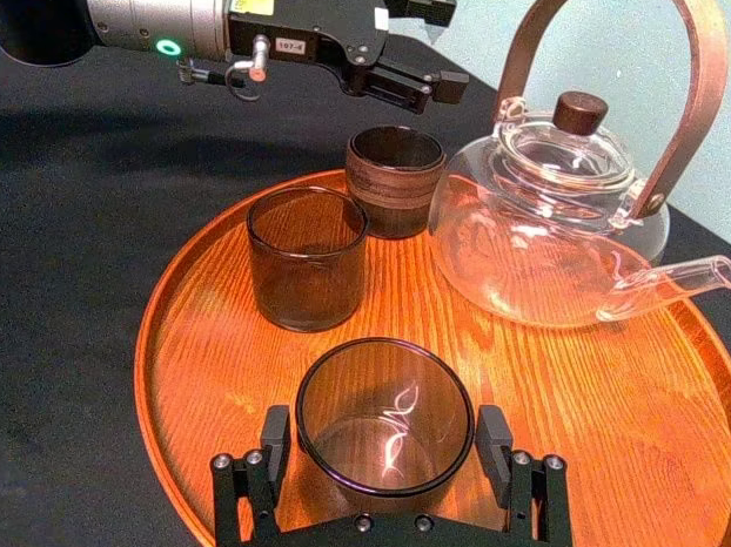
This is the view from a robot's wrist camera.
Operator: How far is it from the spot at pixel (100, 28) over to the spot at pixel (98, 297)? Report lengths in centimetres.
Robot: 16.1 cm
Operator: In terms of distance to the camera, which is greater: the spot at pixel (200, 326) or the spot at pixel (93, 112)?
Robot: The spot at pixel (93, 112)
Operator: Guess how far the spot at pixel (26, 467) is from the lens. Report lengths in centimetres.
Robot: 20.4 cm
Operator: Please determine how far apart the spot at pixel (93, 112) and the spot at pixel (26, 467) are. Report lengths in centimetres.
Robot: 39.5 cm
